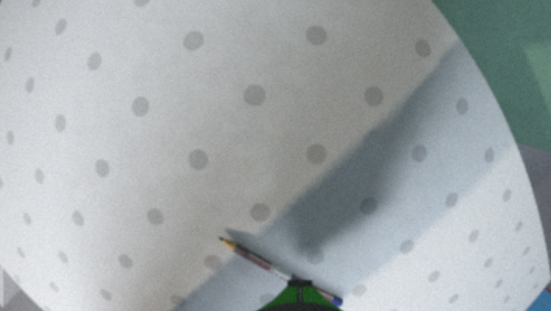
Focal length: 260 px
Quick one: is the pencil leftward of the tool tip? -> yes
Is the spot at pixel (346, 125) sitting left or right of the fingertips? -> right
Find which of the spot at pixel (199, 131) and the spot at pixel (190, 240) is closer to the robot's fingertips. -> the spot at pixel (190, 240)
